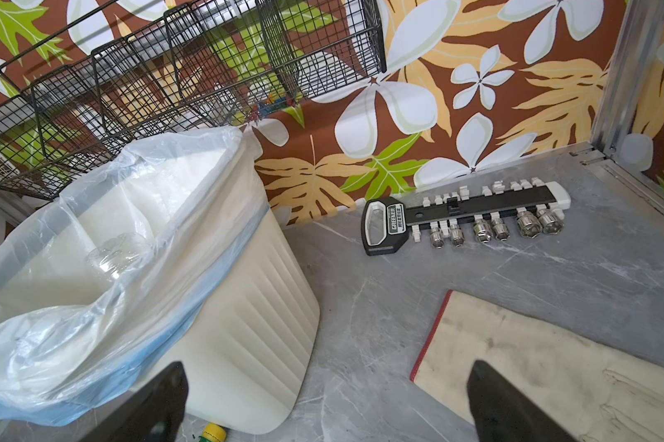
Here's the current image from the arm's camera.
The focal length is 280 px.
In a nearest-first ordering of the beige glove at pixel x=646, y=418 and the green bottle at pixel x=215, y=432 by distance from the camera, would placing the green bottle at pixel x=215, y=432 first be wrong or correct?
Wrong
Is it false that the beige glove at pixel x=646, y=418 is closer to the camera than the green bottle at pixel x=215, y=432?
No
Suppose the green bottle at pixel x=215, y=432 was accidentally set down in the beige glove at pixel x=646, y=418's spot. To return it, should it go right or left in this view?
Left
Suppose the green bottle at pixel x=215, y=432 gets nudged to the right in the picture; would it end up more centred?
Yes
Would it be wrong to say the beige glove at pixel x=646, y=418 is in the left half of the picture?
Yes
